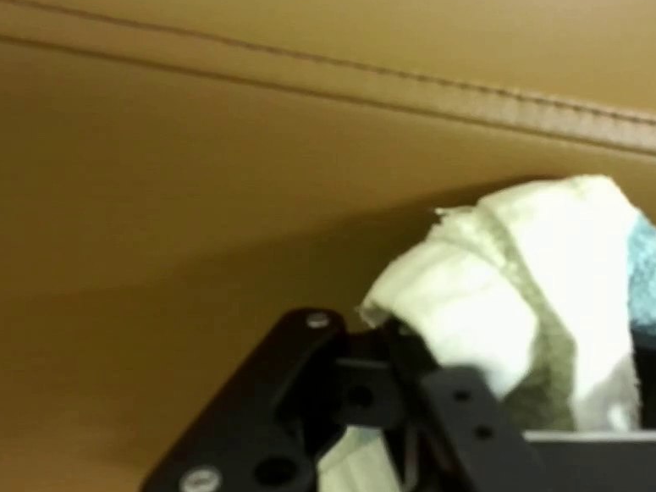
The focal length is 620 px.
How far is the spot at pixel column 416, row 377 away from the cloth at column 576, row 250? Around 4.3 cm.
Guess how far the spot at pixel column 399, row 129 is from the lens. Around 12.9 cm.
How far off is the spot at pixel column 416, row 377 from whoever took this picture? Around 10.6 cm.
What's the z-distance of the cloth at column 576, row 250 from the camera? Around 12.1 cm.
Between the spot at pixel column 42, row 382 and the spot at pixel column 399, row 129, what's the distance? Around 12.4 cm.
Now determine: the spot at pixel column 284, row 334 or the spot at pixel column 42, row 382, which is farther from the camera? The spot at pixel column 42, row 382.
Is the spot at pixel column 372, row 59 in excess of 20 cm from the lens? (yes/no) No.
